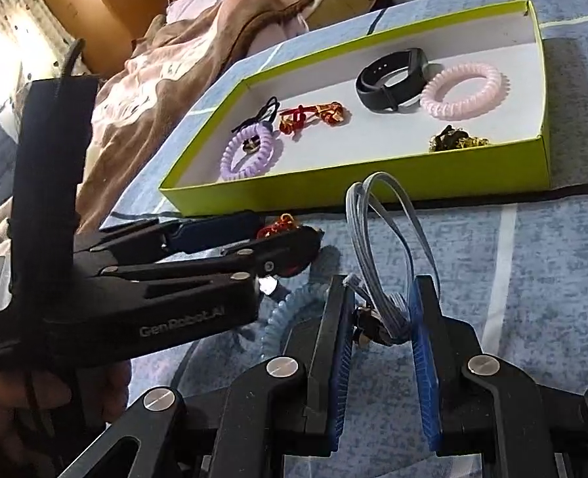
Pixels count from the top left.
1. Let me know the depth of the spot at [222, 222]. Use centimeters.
~24.4 cm
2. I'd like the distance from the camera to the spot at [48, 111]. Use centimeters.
~11.6 cm
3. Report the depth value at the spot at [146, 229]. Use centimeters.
~22.1 cm
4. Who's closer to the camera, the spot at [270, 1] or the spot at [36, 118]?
the spot at [36, 118]
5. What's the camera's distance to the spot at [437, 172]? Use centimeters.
~17.2 cm
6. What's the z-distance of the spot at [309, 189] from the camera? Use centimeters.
~22.2 cm
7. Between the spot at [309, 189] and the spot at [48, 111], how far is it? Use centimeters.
~14.4 cm
